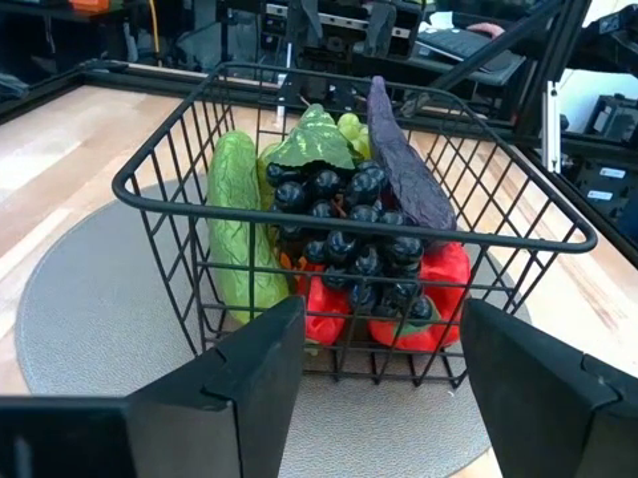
Operator: From where this photo was taken, how far away is the long green cucumber at (233, 173)? Use centimeters.
Robot: about 29.4 cm
Operator: If I'm looking through this camera, how far away is the spot at (265, 189)? Use centimeters.
Robot: about 29.2 cm
Operator: From the camera, how far is the spot at (431, 250)? Use centimeters.
Robot: about 26.6 cm
Operator: What distance is there between the spot at (1, 130) and the long green cucumber at (233, 173)? Use centimeters.
Robot: about 35.5 cm
Operator: Would you say the spot at (368, 452) is behind the spot at (1, 130), depth-wise, from the camera's view? Answer yes or no.
Robot: no
Operator: Tell me how far into the scene the spot at (433, 203) sits, measured from the camera. Use centimeters.
Robot: about 26.5 cm
